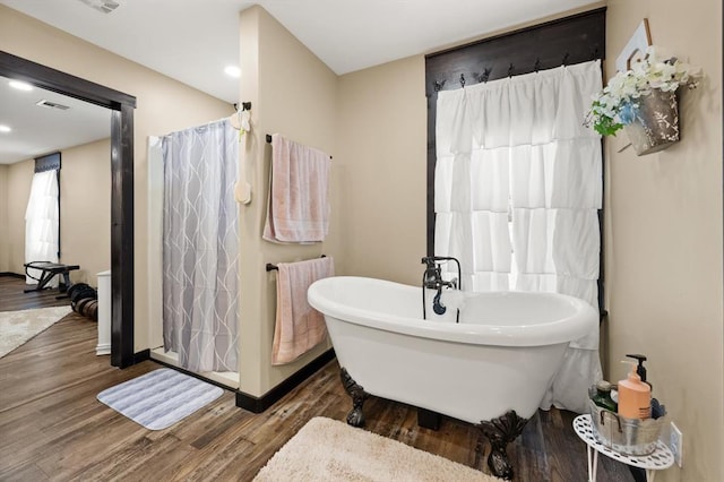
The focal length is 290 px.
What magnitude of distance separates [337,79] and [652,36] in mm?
2123

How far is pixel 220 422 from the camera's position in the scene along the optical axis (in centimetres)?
170

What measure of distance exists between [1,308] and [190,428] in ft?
14.5

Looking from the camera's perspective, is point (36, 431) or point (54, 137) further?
point (54, 137)

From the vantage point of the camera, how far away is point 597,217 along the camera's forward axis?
1791 millimetres

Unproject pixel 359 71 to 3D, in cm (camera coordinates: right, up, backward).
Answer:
(-2, 149, -255)

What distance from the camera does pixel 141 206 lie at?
8.02 feet

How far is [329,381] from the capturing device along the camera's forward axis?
2176 mm

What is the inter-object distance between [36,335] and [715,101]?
196 inches

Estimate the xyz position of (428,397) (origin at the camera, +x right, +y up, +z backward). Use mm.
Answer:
(329, -780, -1444)

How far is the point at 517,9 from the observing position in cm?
184

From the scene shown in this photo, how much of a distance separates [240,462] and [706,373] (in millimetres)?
1858

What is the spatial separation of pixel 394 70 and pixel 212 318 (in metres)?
2.42

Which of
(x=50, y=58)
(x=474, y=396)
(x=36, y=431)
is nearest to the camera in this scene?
(x=474, y=396)

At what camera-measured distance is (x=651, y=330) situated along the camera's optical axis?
124 centimetres

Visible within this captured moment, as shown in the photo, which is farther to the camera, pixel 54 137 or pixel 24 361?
pixel 54 137

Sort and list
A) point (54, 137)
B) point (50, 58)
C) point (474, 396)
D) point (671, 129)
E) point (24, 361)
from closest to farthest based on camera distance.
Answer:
point (671, 129)
point (474, 396)
point (50, 58)
point (24, 361)
point (54, 137)

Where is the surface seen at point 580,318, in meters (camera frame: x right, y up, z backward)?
(0.92, -0.33, -1.22)

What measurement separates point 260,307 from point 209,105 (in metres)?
2.28

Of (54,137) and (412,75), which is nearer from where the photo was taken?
(412,75)

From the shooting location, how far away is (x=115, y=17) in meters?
1.85

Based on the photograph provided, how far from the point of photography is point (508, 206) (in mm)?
1975

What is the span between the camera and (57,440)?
5.00ft
